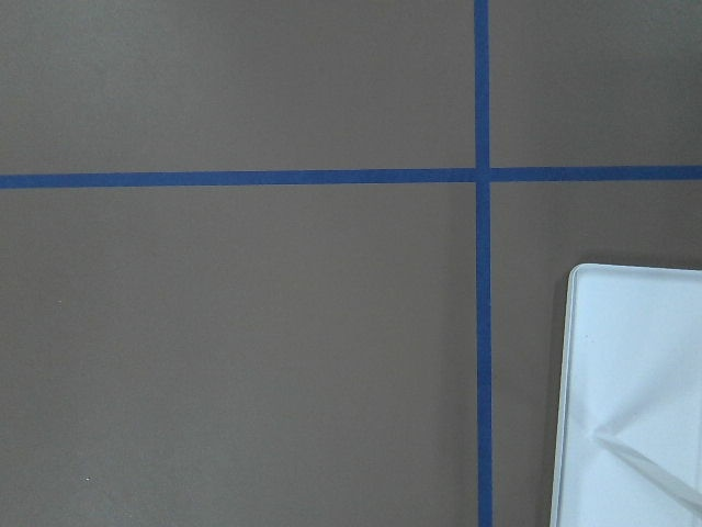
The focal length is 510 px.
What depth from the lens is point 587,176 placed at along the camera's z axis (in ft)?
1.17

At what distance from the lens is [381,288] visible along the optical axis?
14.34 inches

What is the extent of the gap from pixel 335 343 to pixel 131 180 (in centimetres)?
19.0

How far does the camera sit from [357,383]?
0.36 meters

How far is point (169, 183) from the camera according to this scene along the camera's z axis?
1.216 feet

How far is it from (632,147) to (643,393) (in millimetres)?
172

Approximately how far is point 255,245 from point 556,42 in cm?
25.7

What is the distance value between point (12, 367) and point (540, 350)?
384mm

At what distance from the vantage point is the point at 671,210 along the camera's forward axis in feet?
1.17

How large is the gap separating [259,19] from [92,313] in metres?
0.25

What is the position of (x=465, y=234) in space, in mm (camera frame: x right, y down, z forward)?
(81, -23, 362)

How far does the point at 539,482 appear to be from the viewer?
359mm

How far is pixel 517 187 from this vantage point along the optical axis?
36.0 centimetres

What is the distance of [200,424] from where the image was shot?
0.37m

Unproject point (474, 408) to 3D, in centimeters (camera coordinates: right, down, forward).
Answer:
(8.7, 10.1, 36.1)

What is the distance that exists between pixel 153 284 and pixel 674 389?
37.5cm

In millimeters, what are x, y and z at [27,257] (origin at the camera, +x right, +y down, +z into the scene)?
(-238, -7, 375)

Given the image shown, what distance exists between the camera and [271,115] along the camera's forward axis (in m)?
0.37
